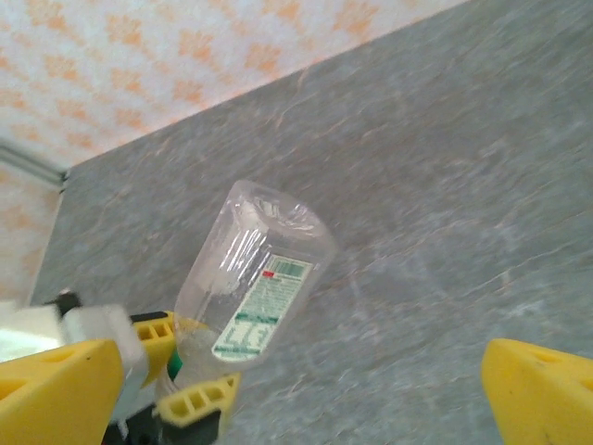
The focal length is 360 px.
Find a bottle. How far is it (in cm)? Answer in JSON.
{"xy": [269, 249], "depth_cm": 17.9}
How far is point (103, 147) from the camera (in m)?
0.723
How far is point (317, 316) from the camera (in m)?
0.374
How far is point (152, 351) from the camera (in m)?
0.230
